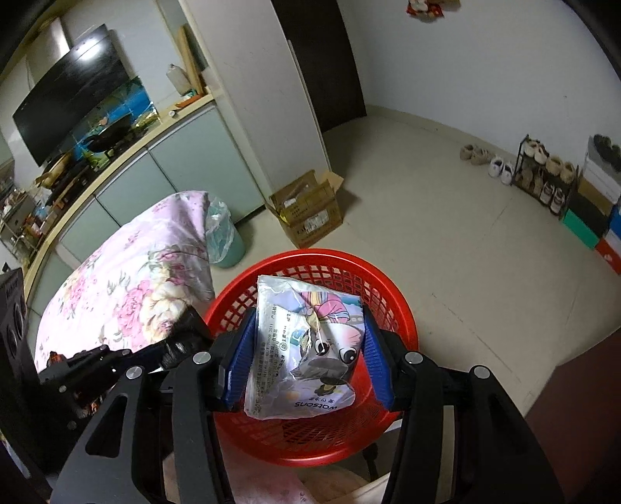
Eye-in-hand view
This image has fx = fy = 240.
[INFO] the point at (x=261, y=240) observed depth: 127.8 centimeters.
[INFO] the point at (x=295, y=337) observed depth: 9.6 centimeters.
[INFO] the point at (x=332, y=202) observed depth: 106.0 centimeters.
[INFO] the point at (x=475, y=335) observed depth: 67.6 centimeters.
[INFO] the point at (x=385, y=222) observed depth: 111.1 centimeters.
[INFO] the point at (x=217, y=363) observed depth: 7.4 centimeters.
